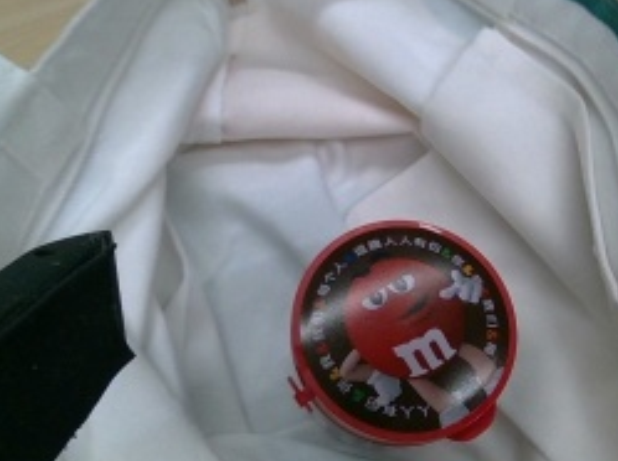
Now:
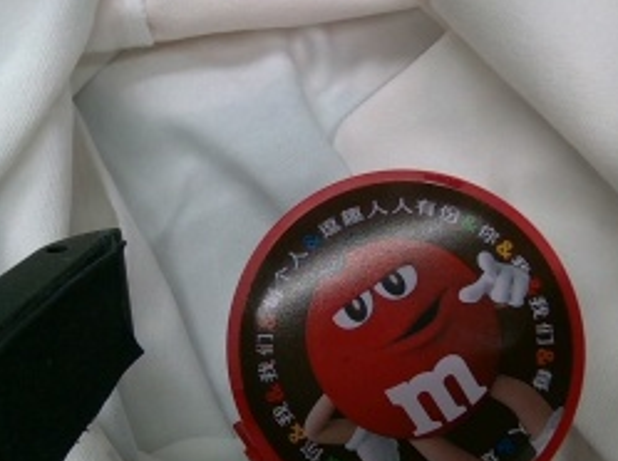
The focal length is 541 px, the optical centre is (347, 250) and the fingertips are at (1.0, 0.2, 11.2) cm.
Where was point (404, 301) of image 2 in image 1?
[406, 294]
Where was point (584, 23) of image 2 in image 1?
[522, 150]
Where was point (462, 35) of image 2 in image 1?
[441, 152]
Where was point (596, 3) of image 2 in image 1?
[530, 138]
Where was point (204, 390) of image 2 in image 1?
[234, 400]
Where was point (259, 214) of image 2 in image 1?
[285, 269]
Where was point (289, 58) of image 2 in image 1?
[316, 160]
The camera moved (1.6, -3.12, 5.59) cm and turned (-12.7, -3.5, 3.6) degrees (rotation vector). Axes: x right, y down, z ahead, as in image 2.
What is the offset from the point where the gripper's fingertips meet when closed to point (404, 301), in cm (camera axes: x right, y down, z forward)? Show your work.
In image 1: (406, 294)
Lens distortion: small
Without the rotation = (406, 294) rotated by (12.7, 3.5, -3.6) degrees = (439, 168)
Disparity in y = 168 - 301 = -133 px
Pixels from centre = 168 - 250 = -82 px
Depth = (focal length × move down - pixels from centre × move ahead) / disparity = (541 × (-3.12) - (-82) × 5.59) / (-133) = (-1687.92 - (-458.38)) / (-133) = -1229.54 / (-133) = 9.2 cm
Right of the camera = (x - centre x) × depth / focal length = (404 - 347) × 9.2 / 541 = 1.0 cm
Down from the camera = (y - centre y) × depth / focal length = (301 - 250) × 9.2 / 541 = 0.9 cm
Offset = (right, down, depth) - fingertips = (1.0, 0.9, 9.2) - (1.0, 0.2, 11.2) = (0.0, 0.7, -2.0) cm
Is that point where the fingertips would close? yes
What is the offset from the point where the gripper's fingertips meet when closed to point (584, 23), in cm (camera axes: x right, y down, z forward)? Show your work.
In image 1: (522, 150)
Lens distortion: small
Without the rotation = (522, 150) rotated by (12.7, 3.5, -3.6) degrees = (562, 1)
Disparity in x = 562 - 584 = -22 px
Pixels from centre = 562 - 347 = 215 px
Depth = (focal length × move right - pixels from centre × move ahead) / disparity = (541 × 1.6 - 215 × 5.59) / (-22) = (865.6 - 1201.85) / (-22) = -336.25 / (-22) = 15.3 cm
Right of the camera = (x - centre x) × depth / focal length = (584 - 347) × 15.3 / 541 = 6.7 cm
Down from the camera = (y - centre y) × depth / focal length = (23 - 250) × 15.3 / 541 = -6.4 cm
Offset = (right, down, depth) - fingertips = (6.7, -6.4, 15.3) - (1.0, 0.2, 11.2) = (5.7, -6.6, 4.1) cm
Is that point where the fingertips would close? no
